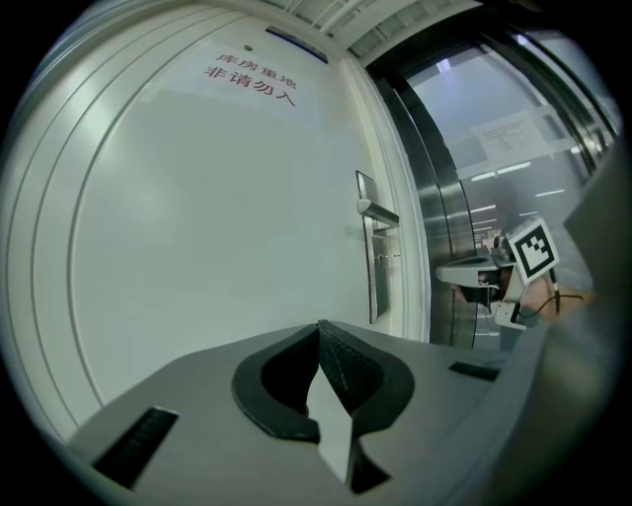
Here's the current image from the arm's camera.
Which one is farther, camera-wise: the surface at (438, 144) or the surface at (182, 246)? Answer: the surface at (438, 144)
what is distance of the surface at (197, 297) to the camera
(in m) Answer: 0.119 m
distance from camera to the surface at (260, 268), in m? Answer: 0.163 m
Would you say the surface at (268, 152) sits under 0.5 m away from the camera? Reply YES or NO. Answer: YES
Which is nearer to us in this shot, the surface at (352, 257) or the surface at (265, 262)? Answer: the surface at (265, 262)
